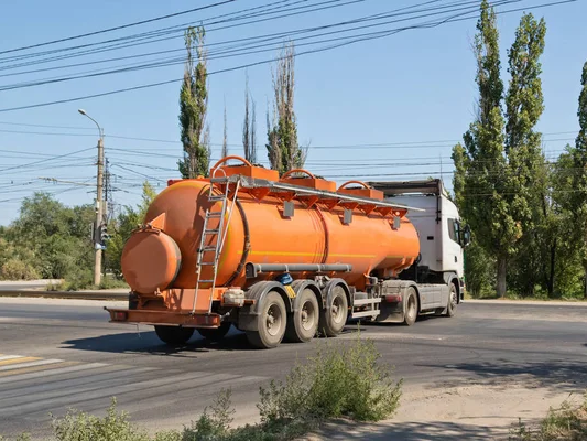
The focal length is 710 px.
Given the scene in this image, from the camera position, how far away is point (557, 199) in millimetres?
46424

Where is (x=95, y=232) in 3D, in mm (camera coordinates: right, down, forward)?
(-10452, 610, 37258)

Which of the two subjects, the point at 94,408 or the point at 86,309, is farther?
the point at 86,309

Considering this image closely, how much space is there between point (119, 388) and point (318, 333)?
6558 mm

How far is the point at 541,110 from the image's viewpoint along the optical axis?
40.3 metres

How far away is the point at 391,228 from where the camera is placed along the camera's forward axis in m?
19.3

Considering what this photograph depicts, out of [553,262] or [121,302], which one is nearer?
[121,302]

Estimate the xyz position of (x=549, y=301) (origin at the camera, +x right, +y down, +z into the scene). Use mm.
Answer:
(13449, 4261, 37177)

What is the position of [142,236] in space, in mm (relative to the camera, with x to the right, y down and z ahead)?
(-2916, 309, 13659)

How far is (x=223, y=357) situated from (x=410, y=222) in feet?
31.8

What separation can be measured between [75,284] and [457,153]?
85.8 feet

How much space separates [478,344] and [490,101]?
1139 inches

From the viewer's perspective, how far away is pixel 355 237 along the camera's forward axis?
57.1 ft

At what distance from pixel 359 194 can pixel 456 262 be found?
5.63 metres

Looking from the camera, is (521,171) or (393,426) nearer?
(393,426)

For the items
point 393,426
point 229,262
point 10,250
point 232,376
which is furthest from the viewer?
point 10,250

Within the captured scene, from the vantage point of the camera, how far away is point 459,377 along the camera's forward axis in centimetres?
1064

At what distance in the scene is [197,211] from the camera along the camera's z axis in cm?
1367

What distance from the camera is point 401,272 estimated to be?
70.4 feet

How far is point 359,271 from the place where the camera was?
58.8 feet

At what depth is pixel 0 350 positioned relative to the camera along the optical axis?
582 inches

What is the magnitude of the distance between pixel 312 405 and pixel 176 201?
297 inches

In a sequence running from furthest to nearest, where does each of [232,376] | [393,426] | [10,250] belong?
[10,250], [232,376], [393,426]
